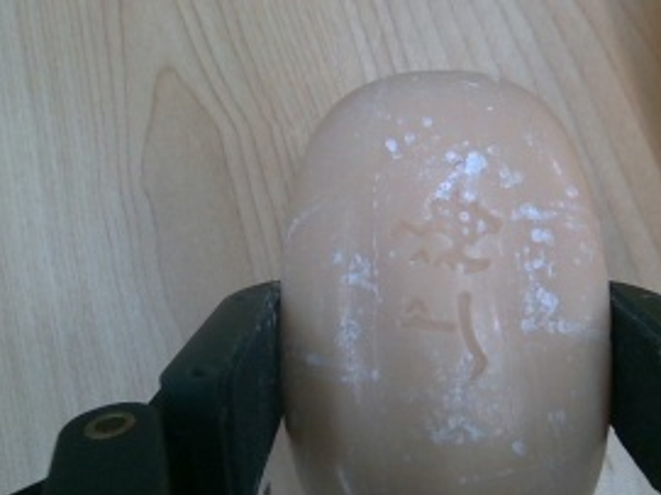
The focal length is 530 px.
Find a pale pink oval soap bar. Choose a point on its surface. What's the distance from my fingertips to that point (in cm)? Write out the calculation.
Where the fingertips would meet: at (441, 323), depth ≈ 11.2 cm
Pale pink oval soap bar: at (445, 281), depth ≈ 7.6 cm
Ahead = object depth - fingertip depth = 7.6 - 11.2 = -3.6 cm
Right of the fingertips ≈ -0.2 cm
Down from the fingertips ≈ -0.8 cm
Distance = √(ahead² + right² + down²) = √((-3.6)² + (-0.2)² + (-0.8)²) = 3.7 cm
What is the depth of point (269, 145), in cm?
13.8
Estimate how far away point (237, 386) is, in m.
0.069
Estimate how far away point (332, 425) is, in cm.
7.9
